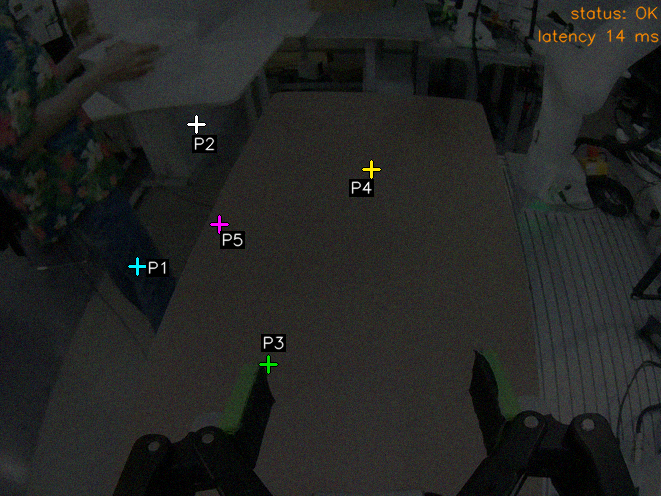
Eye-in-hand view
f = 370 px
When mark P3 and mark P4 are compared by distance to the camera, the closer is mark P3.
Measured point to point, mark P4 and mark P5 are 0.335 meters apart.
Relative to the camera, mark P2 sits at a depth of 2.198 meters.
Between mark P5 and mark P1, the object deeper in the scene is mark P1.
